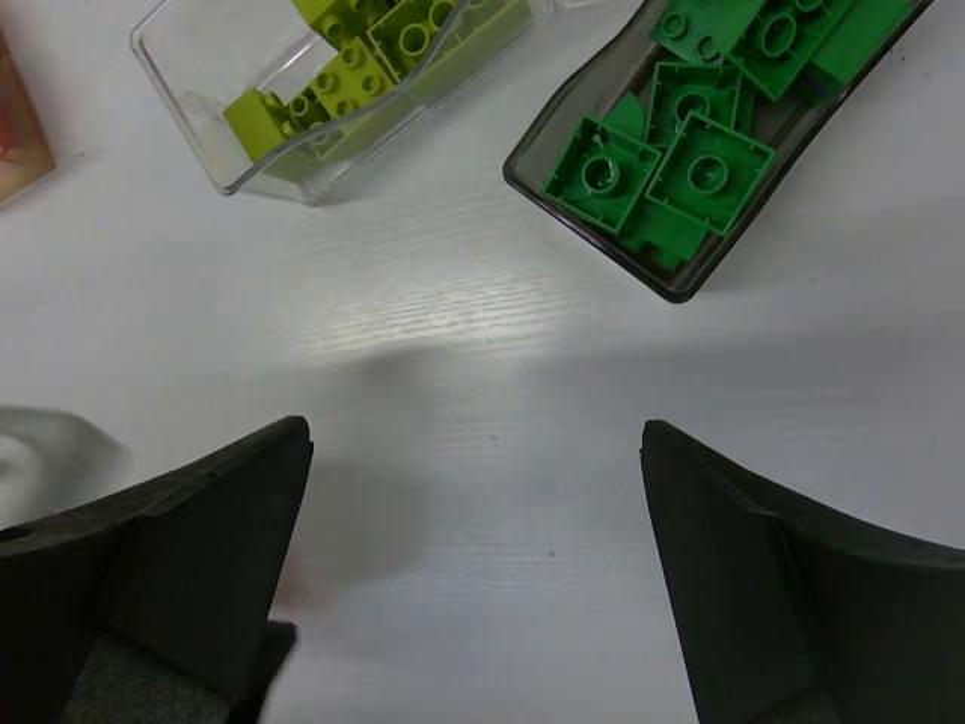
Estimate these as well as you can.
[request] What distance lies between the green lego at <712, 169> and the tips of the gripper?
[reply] About 12.9 centimeters straight-line.
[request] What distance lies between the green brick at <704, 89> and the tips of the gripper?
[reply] About 16.4 centimeters straight-line.
